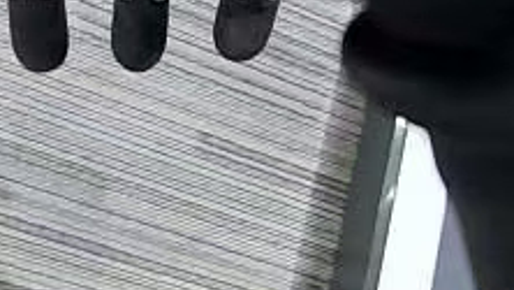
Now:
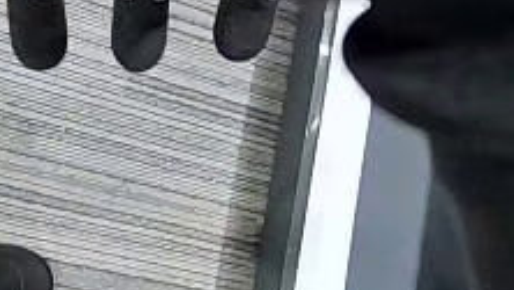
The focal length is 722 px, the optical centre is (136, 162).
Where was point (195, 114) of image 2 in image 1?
[263, 177]
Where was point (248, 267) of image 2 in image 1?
out of view
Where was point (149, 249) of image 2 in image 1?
out of view
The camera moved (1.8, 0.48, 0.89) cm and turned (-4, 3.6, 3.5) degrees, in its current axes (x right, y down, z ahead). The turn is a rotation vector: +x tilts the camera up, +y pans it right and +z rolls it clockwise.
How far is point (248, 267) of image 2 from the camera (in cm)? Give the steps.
In image 1: out of view, so can't triangulate
Depth by eye ~ 55.7 cm
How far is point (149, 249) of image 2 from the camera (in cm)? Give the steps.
In image 1: out of view, so can't triangulate
Depth by eye ~ 53.5 cm
